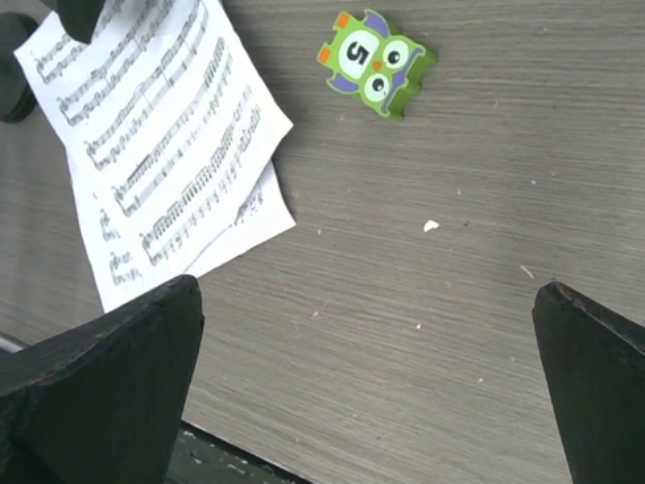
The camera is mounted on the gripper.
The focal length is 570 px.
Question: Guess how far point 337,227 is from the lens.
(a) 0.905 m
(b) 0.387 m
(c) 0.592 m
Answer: b

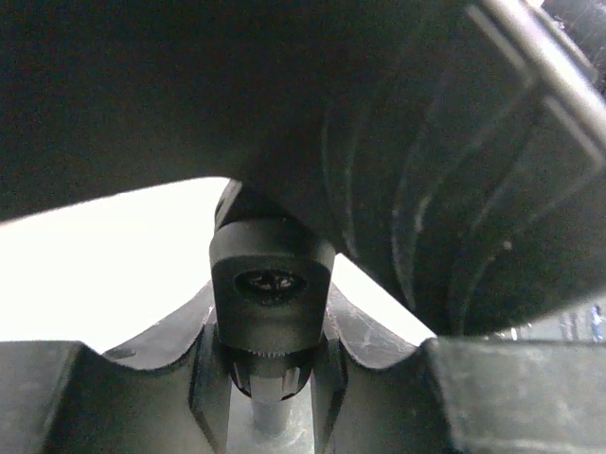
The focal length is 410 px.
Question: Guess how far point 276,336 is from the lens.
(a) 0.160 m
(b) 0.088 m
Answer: b

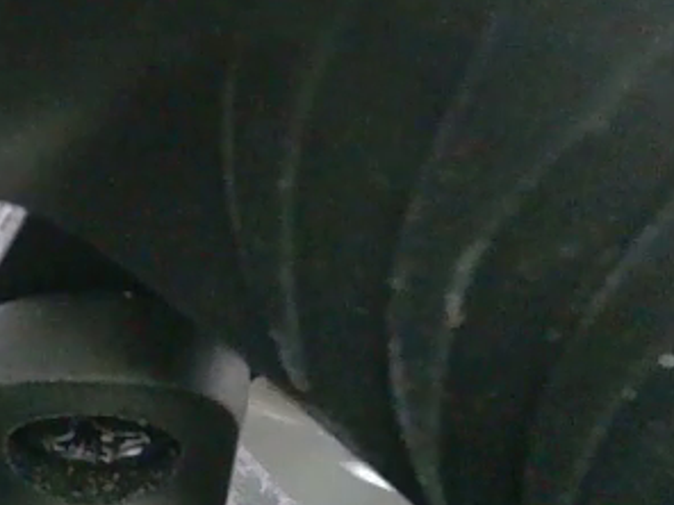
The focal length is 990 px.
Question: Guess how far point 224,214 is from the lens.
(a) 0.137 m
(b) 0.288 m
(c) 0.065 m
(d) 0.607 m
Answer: c

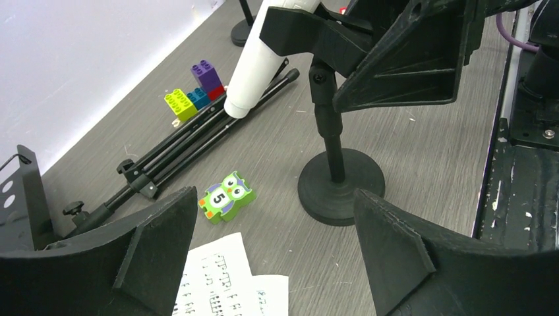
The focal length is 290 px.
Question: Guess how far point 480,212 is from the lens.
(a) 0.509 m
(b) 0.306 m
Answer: b

